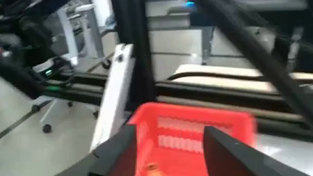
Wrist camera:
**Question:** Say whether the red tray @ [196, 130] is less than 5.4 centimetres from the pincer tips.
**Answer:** No

